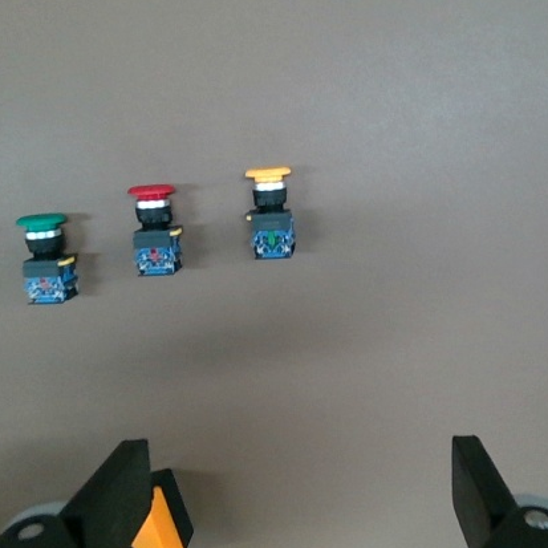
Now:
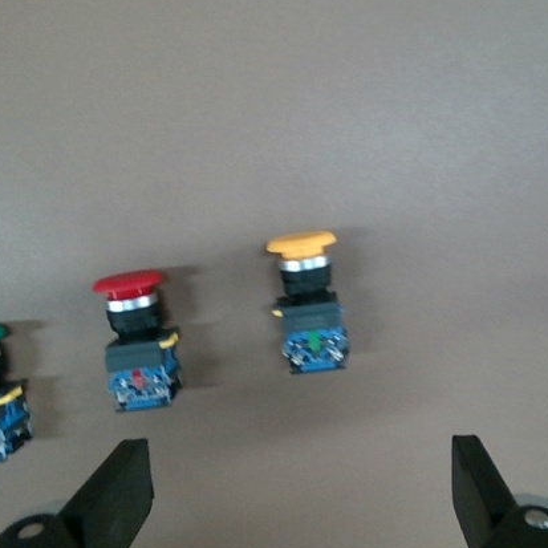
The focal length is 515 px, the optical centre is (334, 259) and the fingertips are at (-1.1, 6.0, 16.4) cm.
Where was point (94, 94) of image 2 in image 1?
[133, 60]
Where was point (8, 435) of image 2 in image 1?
[65, 287]
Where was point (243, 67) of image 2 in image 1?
[239, 47]
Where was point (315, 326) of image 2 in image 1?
[273, 228]
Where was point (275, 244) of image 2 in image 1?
[250, 172]
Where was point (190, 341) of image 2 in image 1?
[189, 235]
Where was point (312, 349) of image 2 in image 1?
[270, 244]
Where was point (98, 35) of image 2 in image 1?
[138, 17]
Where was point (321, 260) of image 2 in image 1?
[280, 185]
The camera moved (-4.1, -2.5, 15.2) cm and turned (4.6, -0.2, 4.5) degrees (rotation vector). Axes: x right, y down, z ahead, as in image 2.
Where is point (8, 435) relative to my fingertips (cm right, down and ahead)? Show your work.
Match in image 1: (65, 287)
Lens distortion: small
With the camera's turn undone = (65, 287) rotated by (-4.6, 0.2, -4.5) degrees = (69, 350)
Disparity in y = 350 − 435 = -85 px
Pixels from centre = 350 − 259 = 91 px
Depth = (focal length × move down − pixels from centre × move ahead) / disparity = (515 × (-2.5) − 91 × 15.2) / (-85) = (-1287.5 − 1383.2) / (-85) = -2670.7 / (-85) = 31.4 cm
Right of the camera ≈ -20.1 cm
Down from the camera ≈ 10.9 cm
Offset = (right, down, depth) − fingertips = (-20.1, 10.9, 31.4) − (-1.1, 6.0, 16.4) = (-19.0, 4.9, 15.0) cm
Between the fingers? no
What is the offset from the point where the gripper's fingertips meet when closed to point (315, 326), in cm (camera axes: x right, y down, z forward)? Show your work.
Match in image 1: (273, 228)
Lens distortion: small
With the camera's turn undone = (273, 228) rotated by (-4.6, 0.2, -4.5) degrees = (274, 274)
Disparity in y = 274 − 326 = -52 px
Pixels from centre = 274 − 259 = 15 px
Depth = (focal length × move down − pixels from centre × move ahead) / disparity = (515 × (-2.5) − 15 × 15.2) / (-52) = (-1287.5 − 228) / (-52) = -1515.5 / (-52) = 29.1 cm
Right of the camera = (x − centre x) × depth / focal length = (315 − 334) × 29.1 / 515 = -1.1 cm
Down from the camera = (y − centre y) × depth / focal length = (326 − 259) × 29.1 / 515 = 3.8 cm
Offset = (right, down, depth) − fingertips = (-1.1, 3.8, 29.1) − (-1.1, 6.0, 16.4) = (0.0, -2.2, 12.7) cm
Between the fingers? no
